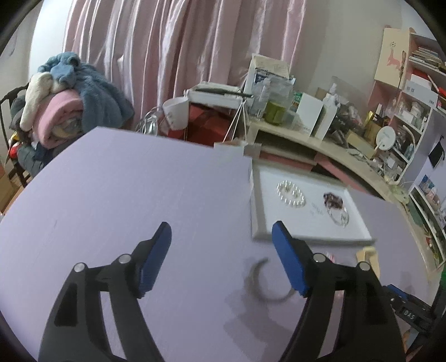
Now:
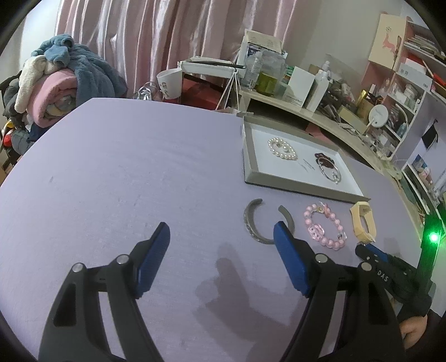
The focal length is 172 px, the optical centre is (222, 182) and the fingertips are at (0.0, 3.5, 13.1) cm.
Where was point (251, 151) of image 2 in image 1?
[258, 201]
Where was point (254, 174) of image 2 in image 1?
[261, 230]
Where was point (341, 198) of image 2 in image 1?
[347, 244]
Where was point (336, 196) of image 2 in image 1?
[342, 243]
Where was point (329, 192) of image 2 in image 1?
[336, 241]
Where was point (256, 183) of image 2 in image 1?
[263, 239]
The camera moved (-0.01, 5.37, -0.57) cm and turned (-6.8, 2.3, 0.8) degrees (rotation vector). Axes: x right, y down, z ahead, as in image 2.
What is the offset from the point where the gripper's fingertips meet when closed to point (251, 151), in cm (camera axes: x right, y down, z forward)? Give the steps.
Match in image 1: (258, 201)
Lens distortion: small
With the camera's turn undone = (258, 201) rotated by (6.8, -2.3, -0.8) degrees = (251, 180)
Disparity in y = 180 − 151 = 29 px
Pixels from centre = 180 − 182 = -2 px
Depth = (focal length × move down − pixels from centre × move ahead) ÷ disparity = (172 × 5.37 − (-2) × (-0.57)) ÷ 29 = (923.64 − 1.14) ÷ 29 = 922.5 ÷ 29 = 31.8 cm
Right of the camera = (x − centre x) × depth ÷ focal length = (251 − 222) × 31.8 ÷ 172 = 5.4 cm
Down from the camera = (y − centre y) × depth ÷ focal length = (151 − 182) × 31.8 ÷ 172 = -5.7 cm
From the fingertips = (right, down, depth) − fingertips = (5.4, -5.7, 31.8) − (0.0, 3.5, 13.1) = (5.4, -9.2, 18.7) cm
Would the fingertips close on that exact spot? no
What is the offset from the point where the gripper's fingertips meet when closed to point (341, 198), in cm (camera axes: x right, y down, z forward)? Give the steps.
Match in image 1: (347, 244)
Lens distortion: too large to triangulate
Depth by eye ≈ 27.1 cm
Right of the camera ≈ 22.8 cm
Down from the camera ≈ 3.2 cm
From the fingertips = (right, down, depth) − fingertips = (22.8, 3.2, 27.1) − (0.0, 3.5, 13.1) = (22.8, -0.3, 14.0) cm
Would the fingertips close on that exact spot? no
